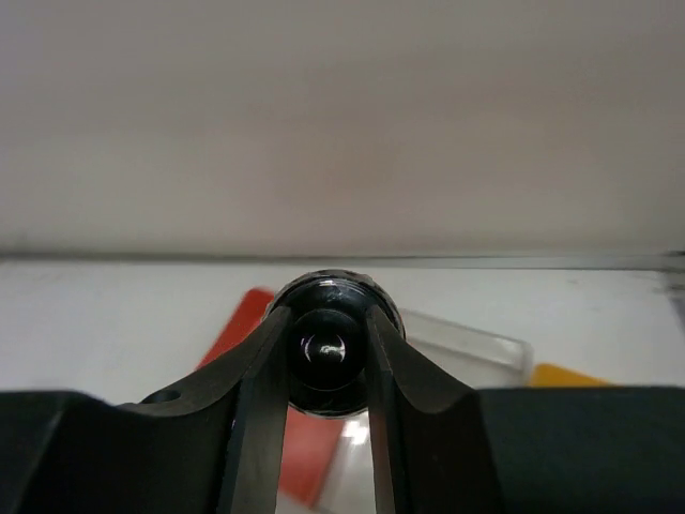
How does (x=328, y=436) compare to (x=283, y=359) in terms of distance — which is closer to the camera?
(x=283, y=359)

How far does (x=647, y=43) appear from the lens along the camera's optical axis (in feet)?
1.228

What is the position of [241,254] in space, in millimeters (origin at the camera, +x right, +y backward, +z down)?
(-161, -662, -9)

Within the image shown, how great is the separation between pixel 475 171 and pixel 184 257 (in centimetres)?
45.4

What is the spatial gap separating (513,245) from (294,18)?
0.404m

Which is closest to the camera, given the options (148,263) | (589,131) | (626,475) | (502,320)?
(626,475)

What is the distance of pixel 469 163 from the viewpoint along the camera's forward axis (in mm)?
492

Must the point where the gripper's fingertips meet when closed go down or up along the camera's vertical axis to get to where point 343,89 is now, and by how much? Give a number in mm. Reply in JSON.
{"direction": "up", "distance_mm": 196}

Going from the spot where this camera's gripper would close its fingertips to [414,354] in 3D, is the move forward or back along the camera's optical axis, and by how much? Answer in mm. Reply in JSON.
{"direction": "back", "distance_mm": 52}

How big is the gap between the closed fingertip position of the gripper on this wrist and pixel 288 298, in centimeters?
2.1

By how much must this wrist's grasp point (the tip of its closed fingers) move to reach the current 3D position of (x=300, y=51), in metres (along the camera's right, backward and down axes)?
(-0.038, -0.261, -0.222)

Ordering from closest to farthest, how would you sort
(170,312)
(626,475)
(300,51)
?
(626,475)
(300,51)
(170,312)

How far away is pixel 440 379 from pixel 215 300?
56.5cm

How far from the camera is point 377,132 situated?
0.473m

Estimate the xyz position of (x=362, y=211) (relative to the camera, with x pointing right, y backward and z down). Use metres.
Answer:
(0.024, -0.568, -0.065)

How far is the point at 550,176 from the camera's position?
49.6 cm

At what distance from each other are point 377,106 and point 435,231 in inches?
8.12

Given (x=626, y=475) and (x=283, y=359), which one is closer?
(x=626, y=475)

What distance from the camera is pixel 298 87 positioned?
439 millimetres

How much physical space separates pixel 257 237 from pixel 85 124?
256mm

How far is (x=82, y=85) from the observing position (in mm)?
459

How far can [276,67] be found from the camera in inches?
16.71

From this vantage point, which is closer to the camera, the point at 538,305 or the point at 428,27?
the point at 428,27

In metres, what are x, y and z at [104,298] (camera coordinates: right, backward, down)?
(-0.364, -0.636, 0.058)

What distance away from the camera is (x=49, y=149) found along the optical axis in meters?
0.535

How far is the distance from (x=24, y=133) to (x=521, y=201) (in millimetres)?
626

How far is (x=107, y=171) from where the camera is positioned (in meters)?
0.557
